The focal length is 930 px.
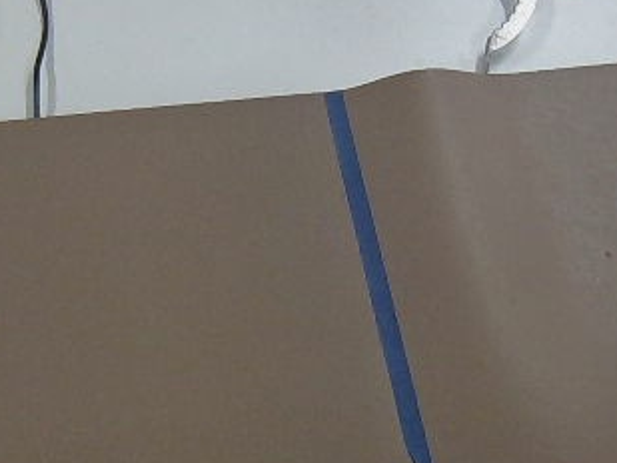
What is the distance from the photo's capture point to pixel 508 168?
18.68 inches

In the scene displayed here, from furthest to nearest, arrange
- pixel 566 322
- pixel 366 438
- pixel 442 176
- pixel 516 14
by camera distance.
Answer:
pixel 516 14, pixel 442 176, pixel 566 322, pixel 366 438

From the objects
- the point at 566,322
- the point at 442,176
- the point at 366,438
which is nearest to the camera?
the point at 366,438

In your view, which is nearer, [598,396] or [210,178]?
[598,396]

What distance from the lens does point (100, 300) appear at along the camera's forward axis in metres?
0.428

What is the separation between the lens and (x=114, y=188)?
45.5cm

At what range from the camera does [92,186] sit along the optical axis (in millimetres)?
454

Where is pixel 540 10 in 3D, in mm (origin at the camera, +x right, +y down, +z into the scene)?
(167, -159, 664)

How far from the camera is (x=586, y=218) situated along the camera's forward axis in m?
0.465

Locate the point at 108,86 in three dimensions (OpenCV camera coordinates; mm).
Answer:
(-125, -91, 604)

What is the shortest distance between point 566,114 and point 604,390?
154 mm

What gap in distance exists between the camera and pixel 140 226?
44.6 centimetres

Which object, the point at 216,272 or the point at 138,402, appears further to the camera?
the point at 216,272

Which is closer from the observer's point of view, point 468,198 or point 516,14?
point 468,198

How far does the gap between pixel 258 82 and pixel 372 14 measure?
10.0 centimetres

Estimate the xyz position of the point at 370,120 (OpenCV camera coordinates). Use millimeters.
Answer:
(32, -57, 482)

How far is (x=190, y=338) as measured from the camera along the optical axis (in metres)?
0.422

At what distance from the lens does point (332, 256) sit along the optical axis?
0.445 metres

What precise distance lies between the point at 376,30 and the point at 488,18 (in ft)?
0.269

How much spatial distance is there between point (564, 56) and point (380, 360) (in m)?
0.323

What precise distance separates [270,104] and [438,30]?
21.1 centimetres

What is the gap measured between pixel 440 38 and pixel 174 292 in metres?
0.306

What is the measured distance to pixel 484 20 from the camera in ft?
2.145
